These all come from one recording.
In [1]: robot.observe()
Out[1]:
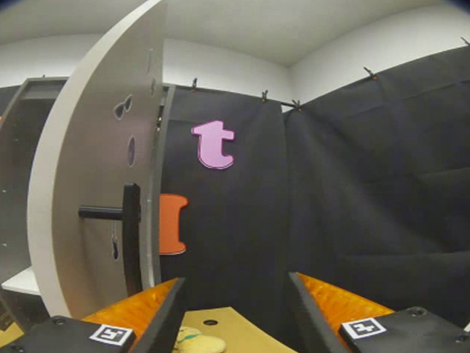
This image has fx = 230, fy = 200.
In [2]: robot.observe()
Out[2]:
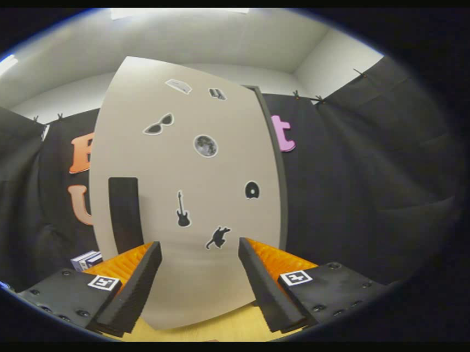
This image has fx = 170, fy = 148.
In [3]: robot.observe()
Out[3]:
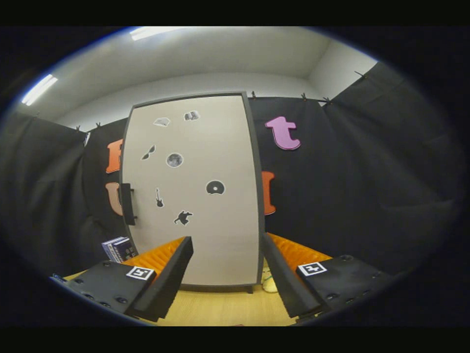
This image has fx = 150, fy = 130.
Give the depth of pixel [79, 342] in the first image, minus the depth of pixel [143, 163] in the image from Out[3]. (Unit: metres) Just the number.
-0.319
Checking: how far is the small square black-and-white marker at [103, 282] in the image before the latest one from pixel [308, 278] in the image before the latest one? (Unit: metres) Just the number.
0.122
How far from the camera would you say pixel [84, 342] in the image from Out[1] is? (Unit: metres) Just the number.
0.055
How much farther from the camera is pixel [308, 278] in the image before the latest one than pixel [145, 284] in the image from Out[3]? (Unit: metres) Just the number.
0.024
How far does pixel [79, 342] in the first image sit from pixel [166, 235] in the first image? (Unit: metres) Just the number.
0.952
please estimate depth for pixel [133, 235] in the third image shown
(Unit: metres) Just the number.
0.354
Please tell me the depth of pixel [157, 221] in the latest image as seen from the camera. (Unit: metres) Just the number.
0.363
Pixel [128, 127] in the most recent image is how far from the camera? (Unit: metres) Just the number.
0.381
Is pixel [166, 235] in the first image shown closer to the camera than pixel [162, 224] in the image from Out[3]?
no
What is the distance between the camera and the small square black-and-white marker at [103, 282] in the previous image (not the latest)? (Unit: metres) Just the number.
0.055
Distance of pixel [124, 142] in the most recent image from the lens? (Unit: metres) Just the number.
0.375
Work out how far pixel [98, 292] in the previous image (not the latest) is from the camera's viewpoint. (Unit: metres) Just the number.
0.046
